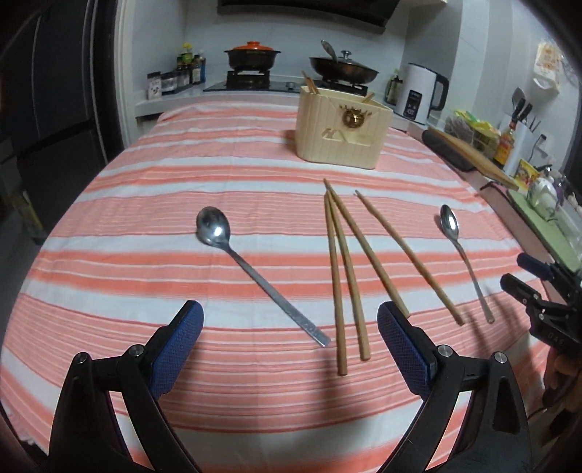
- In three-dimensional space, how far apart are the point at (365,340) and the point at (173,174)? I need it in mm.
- approx. 343 millimetres
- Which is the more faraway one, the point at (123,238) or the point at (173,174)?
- the point at (173,174)
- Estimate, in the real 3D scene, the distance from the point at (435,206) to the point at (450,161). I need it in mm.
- approx. 306 millimetres
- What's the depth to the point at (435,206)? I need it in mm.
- approx. 338 millimetres
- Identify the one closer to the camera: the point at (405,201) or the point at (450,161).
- the point at (405,201)
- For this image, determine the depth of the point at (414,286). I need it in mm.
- approx. 209 millimetres
